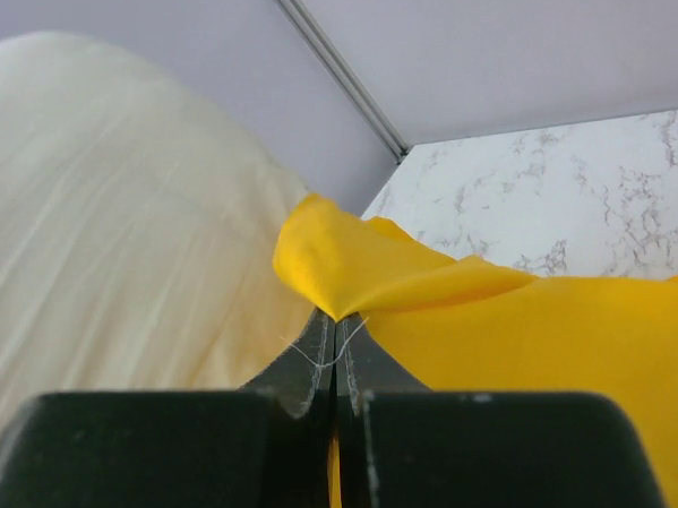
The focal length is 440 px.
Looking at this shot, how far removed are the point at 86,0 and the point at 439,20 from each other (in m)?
0.538

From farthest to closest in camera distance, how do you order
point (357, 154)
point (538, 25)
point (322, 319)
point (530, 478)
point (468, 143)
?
point (357, 154)
point (468, 143)
point (538, 25)
point (322, 319)
point (530, 478)

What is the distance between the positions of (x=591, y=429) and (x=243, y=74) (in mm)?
868

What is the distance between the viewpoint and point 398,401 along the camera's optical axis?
3.4cm

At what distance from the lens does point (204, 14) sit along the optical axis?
2.475ft

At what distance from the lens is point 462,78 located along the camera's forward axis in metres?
0.738

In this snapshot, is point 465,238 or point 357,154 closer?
point 465,238

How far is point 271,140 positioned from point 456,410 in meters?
0.861

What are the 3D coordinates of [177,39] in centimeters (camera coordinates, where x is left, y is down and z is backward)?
(27.2, -36.2, -73.6)

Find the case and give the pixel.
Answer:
[525,328]

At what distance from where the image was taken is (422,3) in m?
0.666

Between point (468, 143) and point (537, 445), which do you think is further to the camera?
point (468, 143)

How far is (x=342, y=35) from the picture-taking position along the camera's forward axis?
0.827 metres

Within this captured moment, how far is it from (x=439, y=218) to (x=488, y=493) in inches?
27.69

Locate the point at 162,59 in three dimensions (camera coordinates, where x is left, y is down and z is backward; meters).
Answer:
(0.294, -0.324, -0.729)

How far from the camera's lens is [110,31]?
68.2 centimetres

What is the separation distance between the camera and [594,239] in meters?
0.496

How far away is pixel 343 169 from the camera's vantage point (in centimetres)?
95.0
